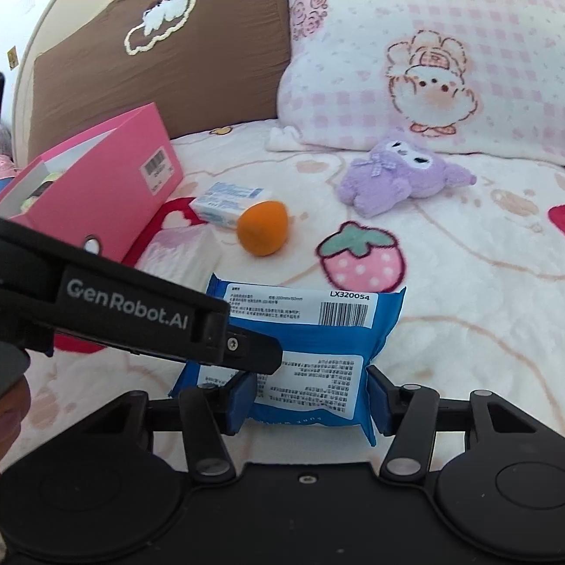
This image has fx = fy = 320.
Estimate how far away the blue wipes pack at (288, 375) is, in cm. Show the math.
Physical size ≈ 6.6 cm
Edge pixels: (279, 424), (306, 289)
Apparent size = √((306 − 279)² + (424 − 289)²) = 138 px
Distance from the camera = focal length × physical size ÷ apparent size = 320 × 6.6 ÷ 138 = 15.3 cm
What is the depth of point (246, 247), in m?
0.25
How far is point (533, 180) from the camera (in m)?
0.26
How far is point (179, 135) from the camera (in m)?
0.45
